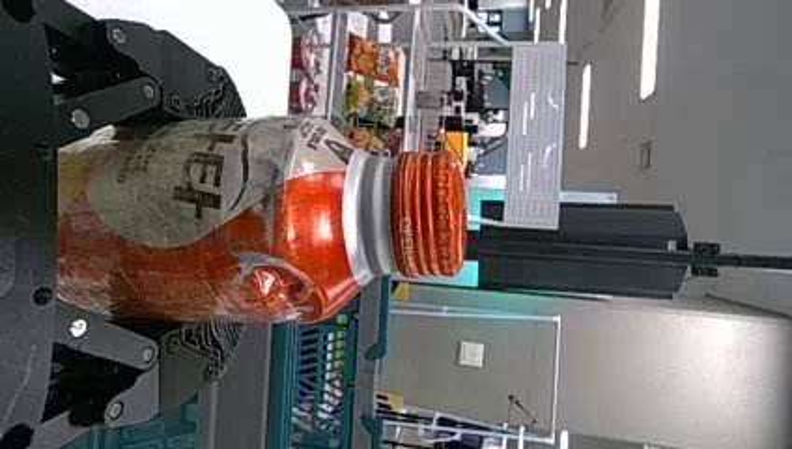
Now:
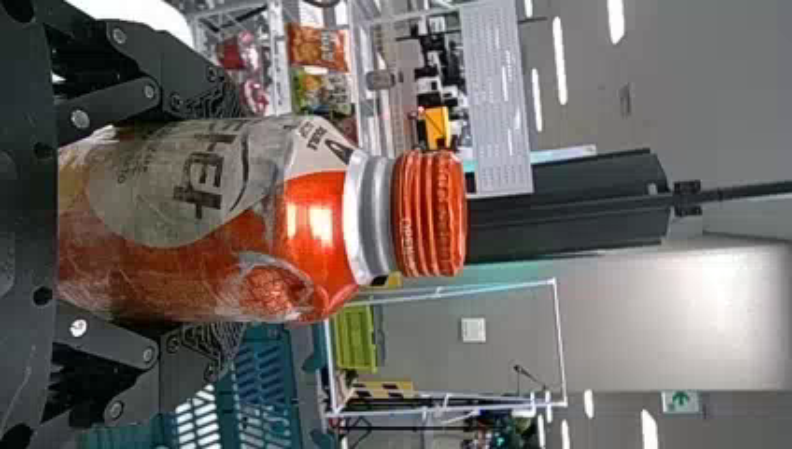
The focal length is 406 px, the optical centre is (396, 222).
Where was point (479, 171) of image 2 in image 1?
[508, 200]
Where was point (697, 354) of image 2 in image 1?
[689, 413]
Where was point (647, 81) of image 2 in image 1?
[671, 139]
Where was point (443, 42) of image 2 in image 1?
[473, 69]
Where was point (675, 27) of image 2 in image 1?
[705, 92]
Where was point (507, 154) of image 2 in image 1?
[538, 189]
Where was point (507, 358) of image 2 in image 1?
[501, 387]
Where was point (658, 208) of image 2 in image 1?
[675, 264]
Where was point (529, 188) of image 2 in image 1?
[554, 224]
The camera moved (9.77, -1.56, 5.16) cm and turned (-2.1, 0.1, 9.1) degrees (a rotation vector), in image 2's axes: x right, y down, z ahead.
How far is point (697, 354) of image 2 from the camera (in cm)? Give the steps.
Match in image 1: (689, 413)
Lens distortion: small
Corrected for the turn = (689, 413) rotated by (2.1, -0.1, -9.1) degrees = (709, 347)
Disparity in x = 709 − 697 = 12 px
Pixels from centre = 709 − 396 = 313 px
Depth = (focal length × move right − pixels from centre × move ahead) ÷ disparity = (406 × 9.77 − 313 × 5.16) ÷ 12 = (3966.62 − 1615.08) ÷ 12 = 2351.54 ÷ 12 = 196.0 cm
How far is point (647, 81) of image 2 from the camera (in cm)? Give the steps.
Match in image 1: (671, 139)
Lens distortion: small
Corrected for the turn = (671, 139) rotated by (2.1, -0.1, -9.1) degrees = (655, 81)
Disparity in x = 655 − 647 = 8 px, too small to triangulate
Depth by eye ≈ 330.5 cm
